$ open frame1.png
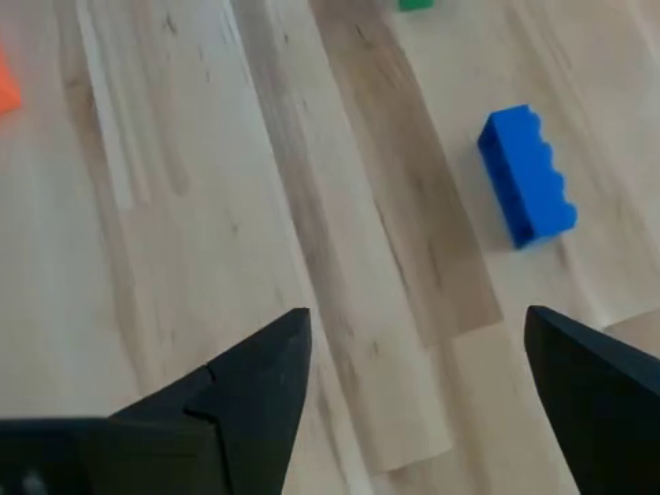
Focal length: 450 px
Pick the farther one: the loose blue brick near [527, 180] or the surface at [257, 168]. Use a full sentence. Given the loose blue brick near [527, 180] and the surface at [257, 168], the farther one from the lens is the surface at [257, 168].
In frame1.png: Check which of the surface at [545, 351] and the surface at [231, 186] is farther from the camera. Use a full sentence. For the surface at [545, 351] versus the surface at [231, 186], the deeper object is the surface at [231, 186].
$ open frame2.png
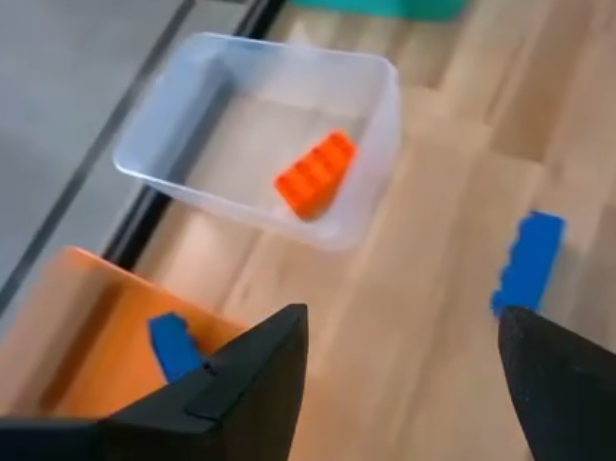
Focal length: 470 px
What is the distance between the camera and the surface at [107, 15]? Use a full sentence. The image puts the surface at [107, 15] at a depth of 2189 mm.
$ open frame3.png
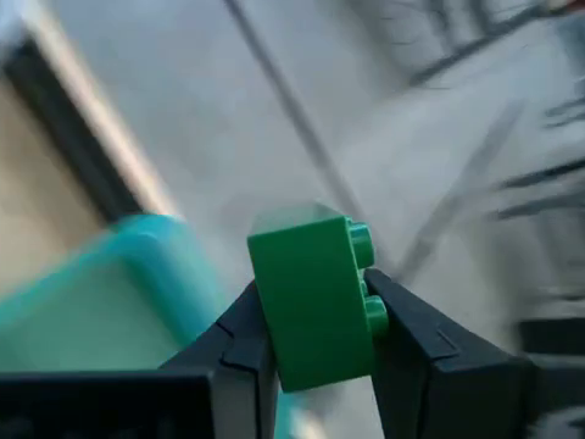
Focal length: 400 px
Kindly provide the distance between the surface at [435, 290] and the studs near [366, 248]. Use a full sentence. The Euclidean distance from the surface at [435, 290] to the studs near [366, 248] measures 2209 mm.
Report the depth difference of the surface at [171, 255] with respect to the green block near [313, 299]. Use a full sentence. From the camera, the surface at [171, 255] is more distant than the green block near [313, 299] by 112 mm.
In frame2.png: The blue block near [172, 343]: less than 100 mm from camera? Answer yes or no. No.
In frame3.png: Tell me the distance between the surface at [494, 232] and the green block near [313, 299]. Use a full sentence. Between the surface at [494, 232] and the green block near [313, 299], the distance is 3180 mm.
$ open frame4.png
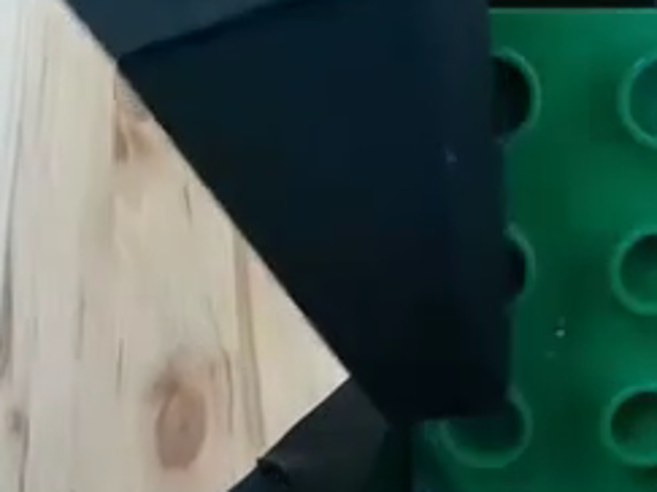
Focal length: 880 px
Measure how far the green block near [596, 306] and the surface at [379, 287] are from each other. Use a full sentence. The straight-line distance between the green block near [596, 306] and the surface at [379, 287] is 29 mm.
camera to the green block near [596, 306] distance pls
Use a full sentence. The estimated depth of the green block near [596, 306] from the camera is 83 mm.
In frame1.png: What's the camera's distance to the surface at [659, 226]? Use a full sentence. The camera is separated from the surface at [659, 226] by 214 mm.
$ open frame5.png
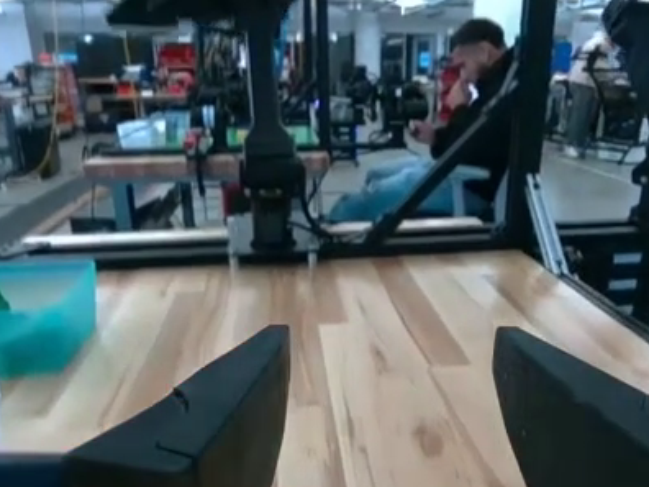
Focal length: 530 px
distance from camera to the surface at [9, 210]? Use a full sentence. The surface at [9, 210] is at a depth of 3923 mm.
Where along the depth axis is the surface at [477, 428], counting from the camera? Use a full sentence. The surface at [477, 428] lies at roughly 388 mm from the camera.
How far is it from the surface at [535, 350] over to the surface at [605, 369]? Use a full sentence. The vector from the surface at [535, 350] to the surface at [605, 369] has a length of 434 mm.
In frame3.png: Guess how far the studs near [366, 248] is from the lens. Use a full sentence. The z-distance from the camera to the studs near [366, 248] is 84 mm.
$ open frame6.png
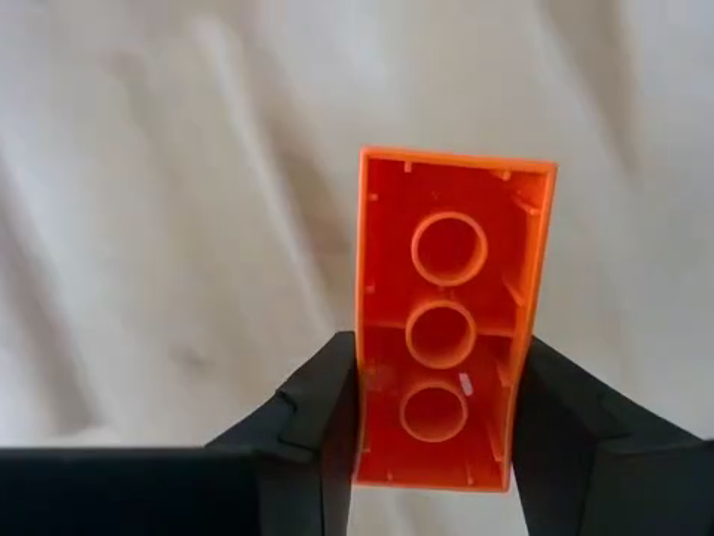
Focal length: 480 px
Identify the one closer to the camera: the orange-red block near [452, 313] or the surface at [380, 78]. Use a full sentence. Between the surface at [380, 78] and the orange-red block near [452, 313], the nearer to the camera turns out to be the orange-red block near [452, 313].
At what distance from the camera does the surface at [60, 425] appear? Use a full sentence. The depth of the surface at [60, 425] is 178 mm.
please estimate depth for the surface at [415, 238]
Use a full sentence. The surface at [415, 238] appears at a camera distance of 81 mm.
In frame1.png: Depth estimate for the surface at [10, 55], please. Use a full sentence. The surface at [10, 55] has a depth from the camera of 276 mm.
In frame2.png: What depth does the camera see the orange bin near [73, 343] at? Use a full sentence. Looking through the camera, the orange bin near [73, 343] is about 376 mm away.
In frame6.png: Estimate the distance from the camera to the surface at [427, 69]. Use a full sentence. The surface at [427, 69] has a depth from the camera of 152 mm.
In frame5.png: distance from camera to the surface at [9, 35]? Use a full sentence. Measured from the camera, the surface at [9, 35] is 4290 mm away.
